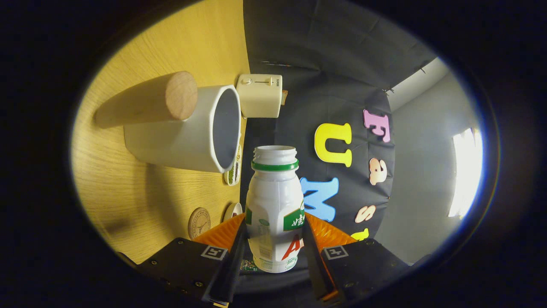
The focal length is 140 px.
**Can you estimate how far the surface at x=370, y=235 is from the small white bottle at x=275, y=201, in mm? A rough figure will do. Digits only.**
1481

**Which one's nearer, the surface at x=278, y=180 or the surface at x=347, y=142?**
surface at x=278, y=180

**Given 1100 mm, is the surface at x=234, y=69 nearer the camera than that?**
Yes.

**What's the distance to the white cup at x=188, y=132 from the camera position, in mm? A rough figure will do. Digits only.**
84

